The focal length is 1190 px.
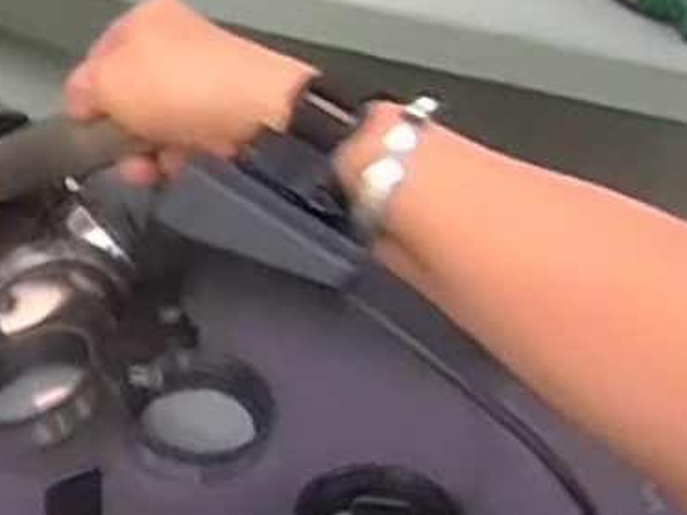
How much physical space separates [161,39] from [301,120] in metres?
0.074

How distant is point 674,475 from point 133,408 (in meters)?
0.274

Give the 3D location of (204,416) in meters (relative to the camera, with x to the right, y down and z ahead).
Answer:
(-0.067, 0.076, 0.569)

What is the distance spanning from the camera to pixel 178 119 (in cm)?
43.0

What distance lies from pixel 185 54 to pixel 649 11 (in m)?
0.268

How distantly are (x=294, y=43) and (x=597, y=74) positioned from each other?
0.487 ft

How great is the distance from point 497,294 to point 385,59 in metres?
0.237

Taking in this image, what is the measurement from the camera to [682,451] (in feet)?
1.183

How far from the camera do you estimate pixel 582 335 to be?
14.67 inches

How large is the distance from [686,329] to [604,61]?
0.244m

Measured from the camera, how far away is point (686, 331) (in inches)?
14.02

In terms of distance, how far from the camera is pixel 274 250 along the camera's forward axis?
0.389 m

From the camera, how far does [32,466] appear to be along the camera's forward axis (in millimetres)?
531

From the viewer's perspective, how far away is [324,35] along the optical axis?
0.598 m

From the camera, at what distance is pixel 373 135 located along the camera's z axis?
409 millimetres

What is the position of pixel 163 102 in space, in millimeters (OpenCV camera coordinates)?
(-66, -57, 431)

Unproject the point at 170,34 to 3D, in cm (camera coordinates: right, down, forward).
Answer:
(-6.5, -8.5, 44.7)

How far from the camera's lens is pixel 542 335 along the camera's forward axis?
1.247 ft
